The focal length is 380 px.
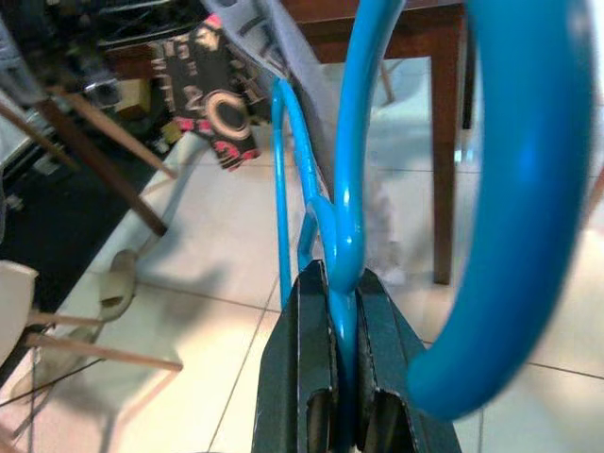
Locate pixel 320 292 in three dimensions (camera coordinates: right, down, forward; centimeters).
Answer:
(0.4, 1.6, 8.0)

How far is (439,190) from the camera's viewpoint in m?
0.658

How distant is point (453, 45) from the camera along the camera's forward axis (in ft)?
1.553

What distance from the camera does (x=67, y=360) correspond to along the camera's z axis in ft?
3.525

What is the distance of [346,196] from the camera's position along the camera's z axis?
75 mm

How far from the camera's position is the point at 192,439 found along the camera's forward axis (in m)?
0.858

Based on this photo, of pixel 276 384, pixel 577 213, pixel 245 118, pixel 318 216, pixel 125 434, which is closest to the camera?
pixel 577 213

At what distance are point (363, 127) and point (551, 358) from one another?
898 mm

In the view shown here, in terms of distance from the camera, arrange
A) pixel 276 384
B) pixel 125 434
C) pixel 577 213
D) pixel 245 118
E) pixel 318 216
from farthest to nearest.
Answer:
pixel 125 434 → pixel 245 118 → pixel 318 216 → pixel 276 384 → pixel 577 213

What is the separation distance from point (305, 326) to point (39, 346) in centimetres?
91.6

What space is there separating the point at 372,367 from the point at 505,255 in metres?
0.032

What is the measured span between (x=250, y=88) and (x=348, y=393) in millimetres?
604

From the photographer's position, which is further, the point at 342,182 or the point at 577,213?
the point at 342,182

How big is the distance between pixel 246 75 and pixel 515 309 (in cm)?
61.4

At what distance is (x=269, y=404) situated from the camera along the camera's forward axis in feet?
0.206

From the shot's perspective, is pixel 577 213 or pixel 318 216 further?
pixel 318 216

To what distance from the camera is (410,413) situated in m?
0.059

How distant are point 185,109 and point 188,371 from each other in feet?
2.161

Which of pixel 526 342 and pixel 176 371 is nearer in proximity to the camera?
pixel 526 342

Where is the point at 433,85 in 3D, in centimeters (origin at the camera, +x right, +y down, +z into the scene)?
(18.1, -18.3, 52.3)

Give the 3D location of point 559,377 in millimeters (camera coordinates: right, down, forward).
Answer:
(503, 312, 739)

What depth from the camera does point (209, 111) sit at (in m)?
0.666

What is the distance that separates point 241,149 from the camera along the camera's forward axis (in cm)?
69.0
